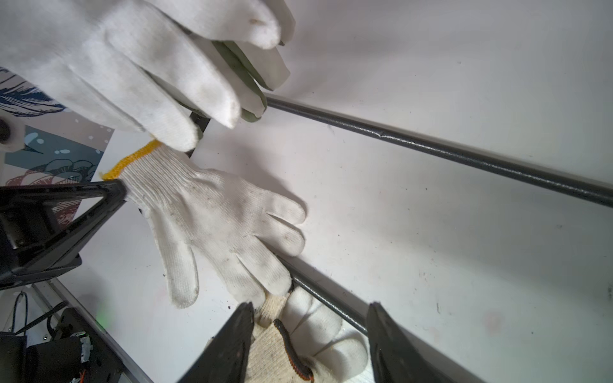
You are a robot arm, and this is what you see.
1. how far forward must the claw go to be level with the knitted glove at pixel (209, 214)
133 millimeters.
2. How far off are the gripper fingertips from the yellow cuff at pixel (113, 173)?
217 millimeters.
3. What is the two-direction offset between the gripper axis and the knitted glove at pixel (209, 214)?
Left by 108 millimeters, down by 39 millimeters.
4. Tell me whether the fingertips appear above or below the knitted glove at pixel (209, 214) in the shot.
Below.
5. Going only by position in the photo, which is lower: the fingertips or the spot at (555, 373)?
The spot at (555, 373).
